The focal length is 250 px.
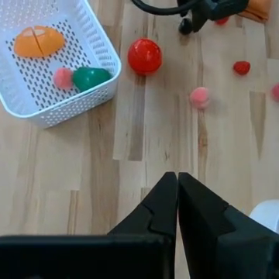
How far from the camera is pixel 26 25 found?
41.9 centimetres

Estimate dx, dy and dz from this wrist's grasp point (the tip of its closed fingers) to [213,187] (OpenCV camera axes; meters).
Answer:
(0.098, 0.054, 0.276)

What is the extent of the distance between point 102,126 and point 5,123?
0.14 meters

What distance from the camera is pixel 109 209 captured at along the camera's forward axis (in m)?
0.36

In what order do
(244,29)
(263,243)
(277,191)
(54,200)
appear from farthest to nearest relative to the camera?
(244,29) → (277,191) → (54,200) → (263,243)

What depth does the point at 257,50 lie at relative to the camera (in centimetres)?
44.8

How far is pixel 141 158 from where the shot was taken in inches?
15.17

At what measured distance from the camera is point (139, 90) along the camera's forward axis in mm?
411

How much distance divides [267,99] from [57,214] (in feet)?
1.27

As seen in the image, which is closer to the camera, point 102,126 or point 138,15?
point 102,126

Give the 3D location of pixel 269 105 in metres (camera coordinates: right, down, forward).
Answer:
(0.228, -0.061, 0.424)

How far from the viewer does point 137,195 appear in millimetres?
372

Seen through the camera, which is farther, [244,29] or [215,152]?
[244,29]

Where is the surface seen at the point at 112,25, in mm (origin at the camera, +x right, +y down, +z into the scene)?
(-46, -194, 435)

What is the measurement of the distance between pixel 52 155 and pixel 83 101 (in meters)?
0.10

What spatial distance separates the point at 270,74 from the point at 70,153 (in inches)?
14.58

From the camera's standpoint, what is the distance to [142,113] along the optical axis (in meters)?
0.40

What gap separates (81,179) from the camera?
1.219ft

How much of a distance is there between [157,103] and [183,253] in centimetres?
23.2

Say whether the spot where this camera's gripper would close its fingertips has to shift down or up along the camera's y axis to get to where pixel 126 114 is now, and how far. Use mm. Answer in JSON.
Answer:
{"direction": "up", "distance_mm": 58}

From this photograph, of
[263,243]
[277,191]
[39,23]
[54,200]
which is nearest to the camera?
[263,243]

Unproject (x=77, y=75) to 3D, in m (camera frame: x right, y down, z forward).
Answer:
(-0.090, -0.093, 0.374)

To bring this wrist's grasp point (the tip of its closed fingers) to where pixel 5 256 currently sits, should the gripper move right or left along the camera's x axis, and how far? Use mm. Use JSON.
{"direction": "left", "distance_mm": 37}

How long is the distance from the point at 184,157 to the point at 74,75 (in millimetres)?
207

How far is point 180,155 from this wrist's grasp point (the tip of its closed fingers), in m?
0.29

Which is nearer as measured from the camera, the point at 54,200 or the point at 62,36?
the point at 54,200

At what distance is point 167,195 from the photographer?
8.1 centimetres
